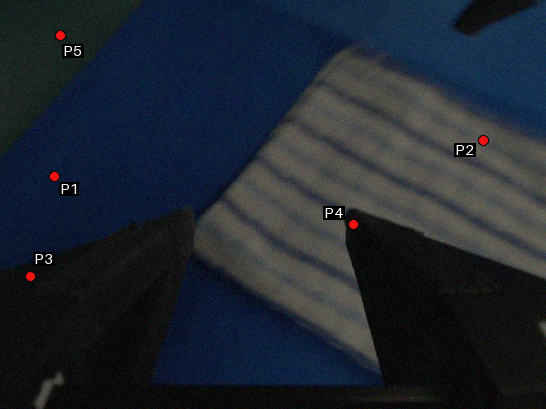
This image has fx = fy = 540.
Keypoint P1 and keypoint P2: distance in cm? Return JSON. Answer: {"result_cm": 19.5}
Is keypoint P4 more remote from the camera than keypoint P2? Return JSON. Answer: {"result": false}
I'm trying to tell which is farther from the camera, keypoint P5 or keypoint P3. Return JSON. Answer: {"result": "keypoint P5"}
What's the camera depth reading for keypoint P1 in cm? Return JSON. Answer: {"result_cm": 24.4}
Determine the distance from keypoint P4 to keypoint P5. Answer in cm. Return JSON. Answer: {"result_cm": 20.5}
